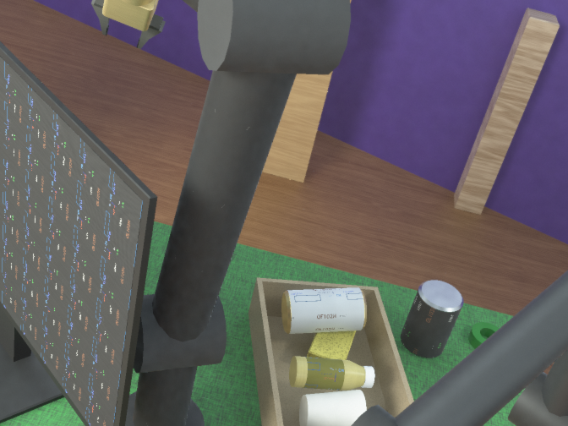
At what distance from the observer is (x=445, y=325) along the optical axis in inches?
49.82

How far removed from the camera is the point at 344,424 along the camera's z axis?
1094mm

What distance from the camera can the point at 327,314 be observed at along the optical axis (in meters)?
1.21

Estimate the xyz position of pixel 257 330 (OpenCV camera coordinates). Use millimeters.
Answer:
(-40, 178, 1224)

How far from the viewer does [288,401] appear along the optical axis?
1.17 meters

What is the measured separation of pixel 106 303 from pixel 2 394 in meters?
0.34

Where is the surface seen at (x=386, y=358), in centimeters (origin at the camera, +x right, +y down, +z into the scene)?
(15.5, 22.0, 121.8)

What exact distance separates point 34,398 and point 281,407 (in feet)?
1.11

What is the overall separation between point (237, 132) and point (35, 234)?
1.119 feet

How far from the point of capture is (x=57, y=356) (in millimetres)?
963

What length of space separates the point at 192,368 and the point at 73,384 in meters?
0.14

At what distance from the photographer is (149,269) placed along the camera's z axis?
135.0 cm

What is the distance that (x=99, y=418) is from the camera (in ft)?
2.99

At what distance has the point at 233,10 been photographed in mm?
596

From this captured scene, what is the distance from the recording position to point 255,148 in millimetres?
718

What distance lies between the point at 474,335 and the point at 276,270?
1.163ft

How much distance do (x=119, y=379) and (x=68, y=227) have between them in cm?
16.6

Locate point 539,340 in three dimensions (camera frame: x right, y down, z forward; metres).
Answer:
(0.240, 0.119, 0.756)
